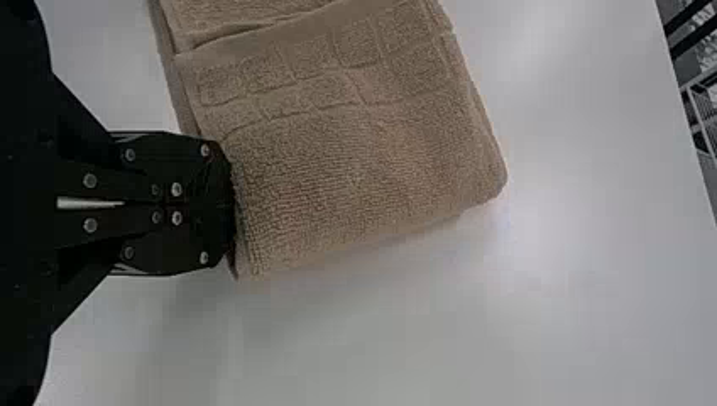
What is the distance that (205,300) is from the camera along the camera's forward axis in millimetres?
186

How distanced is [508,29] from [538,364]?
330mm

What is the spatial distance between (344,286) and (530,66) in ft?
0.997

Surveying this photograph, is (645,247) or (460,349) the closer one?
(460,349)

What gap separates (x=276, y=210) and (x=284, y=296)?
0.155 feet

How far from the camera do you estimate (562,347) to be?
239 mm

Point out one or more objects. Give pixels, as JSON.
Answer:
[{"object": "towel", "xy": [355, 170]}]

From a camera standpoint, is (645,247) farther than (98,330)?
Yes

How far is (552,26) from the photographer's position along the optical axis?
0.422 meters

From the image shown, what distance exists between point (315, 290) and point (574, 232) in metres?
0.211

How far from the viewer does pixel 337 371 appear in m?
0.190

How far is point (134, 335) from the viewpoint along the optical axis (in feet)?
0.560

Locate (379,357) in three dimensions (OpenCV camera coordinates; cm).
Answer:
(0.9, 8.5, 20.0)

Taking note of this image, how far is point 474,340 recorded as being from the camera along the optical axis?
22.1 centimetres

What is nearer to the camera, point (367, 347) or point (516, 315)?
point (367, 347)

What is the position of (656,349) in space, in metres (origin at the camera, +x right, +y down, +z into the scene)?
(0.212, 0.107, 0.264)

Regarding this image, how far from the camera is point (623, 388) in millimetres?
240

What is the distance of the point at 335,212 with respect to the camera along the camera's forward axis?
21.2 cm
